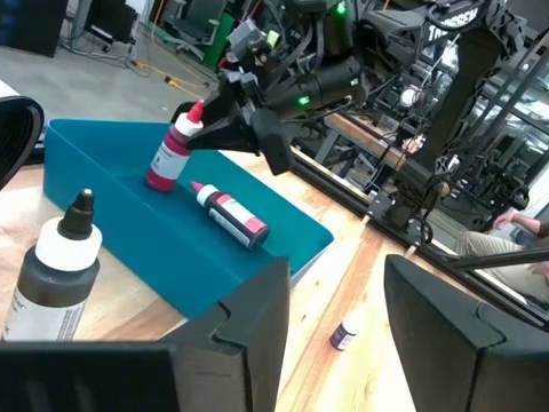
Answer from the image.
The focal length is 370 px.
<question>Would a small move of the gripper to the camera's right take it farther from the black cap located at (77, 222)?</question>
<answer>yes</answer>
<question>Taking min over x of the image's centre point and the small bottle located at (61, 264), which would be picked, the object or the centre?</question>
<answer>the object</answer>
